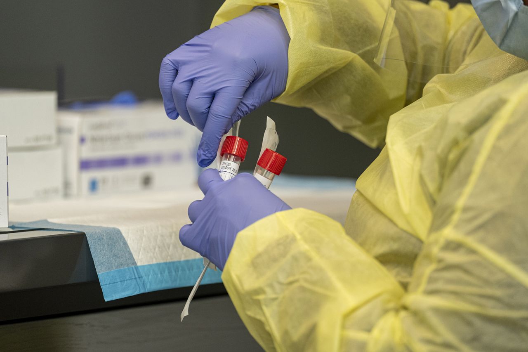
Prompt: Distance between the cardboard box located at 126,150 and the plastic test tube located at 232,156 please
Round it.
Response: ~40 centimeters

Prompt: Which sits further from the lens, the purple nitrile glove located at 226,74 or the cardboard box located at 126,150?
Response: the cardboard box

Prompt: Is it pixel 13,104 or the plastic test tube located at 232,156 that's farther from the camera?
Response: pixel 13,104

